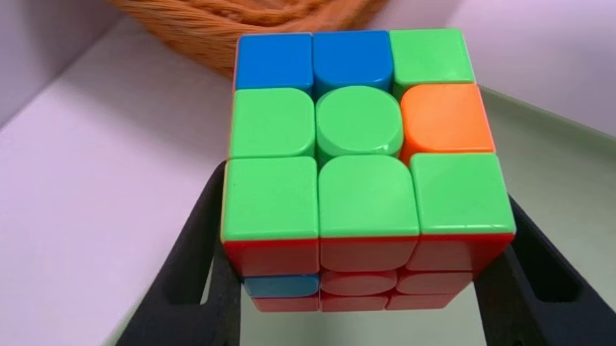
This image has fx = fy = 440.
The cube at (358, 148) sits 0.098m from the camera.
Seen from the camera, point (118, 59) lies further off than point (568, 178) by about 0.087m.
From the viewpoint of this photo, point (29, 113) is 0.288m away.
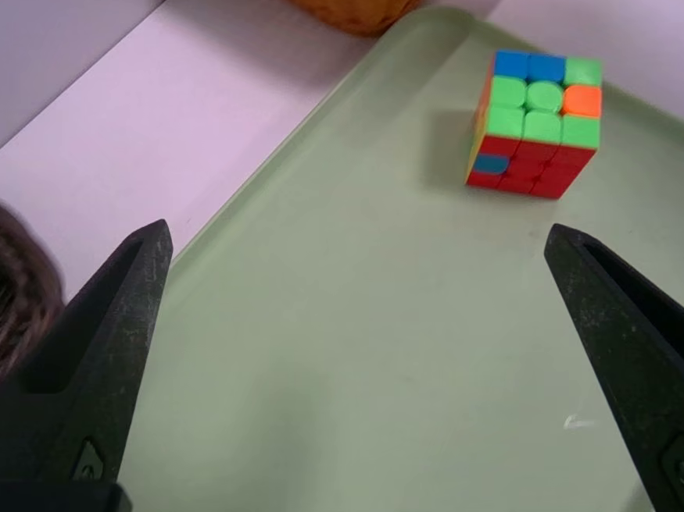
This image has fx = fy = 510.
The cube at (534, 124) sits 0.257m from the camera.
From the viewpoint of this photo, point (580, 124) is 0.256m away.
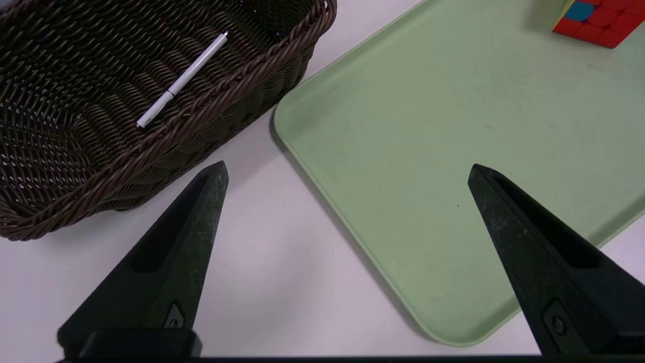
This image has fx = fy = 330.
Point (561, 172) sits 0.273m from the camera.
From the viewpoint of this photo, point (389, 164) is 0.298m away.
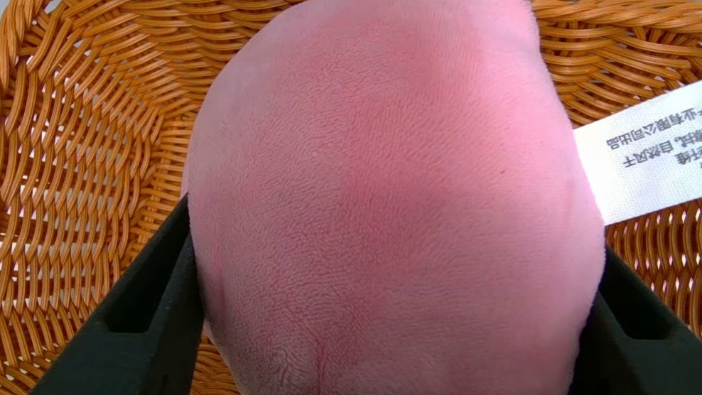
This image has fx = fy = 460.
The plush peach at (394, 224) sits 0.070m from the camera.
From the viewpoint of this photo, point (216, 10) is 0.195m away.
